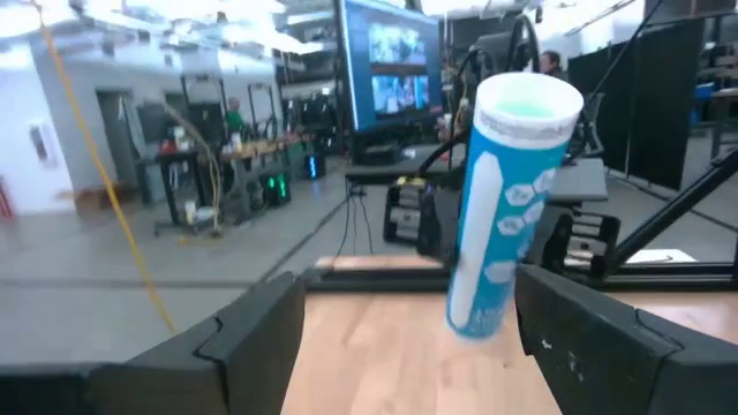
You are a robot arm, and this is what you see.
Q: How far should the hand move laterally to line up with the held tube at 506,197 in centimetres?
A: right by 6.1 cm
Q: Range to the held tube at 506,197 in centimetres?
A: 19.8 cm
